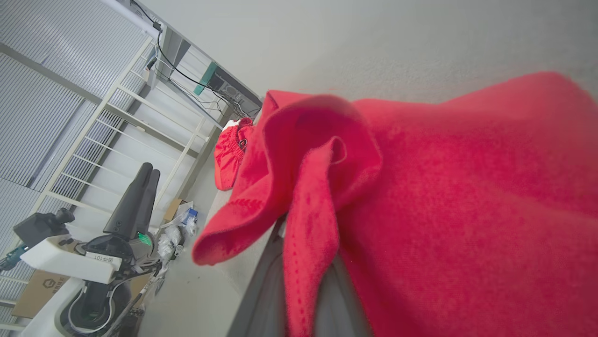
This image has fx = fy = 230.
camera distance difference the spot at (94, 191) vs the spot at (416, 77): 1.54 meters
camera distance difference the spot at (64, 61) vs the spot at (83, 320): 1.37 meters
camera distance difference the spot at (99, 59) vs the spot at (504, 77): 1.52 meters
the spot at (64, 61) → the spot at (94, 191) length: 0.98 meters
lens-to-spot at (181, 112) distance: 1.99 meters
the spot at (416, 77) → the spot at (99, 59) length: 2.29 meters
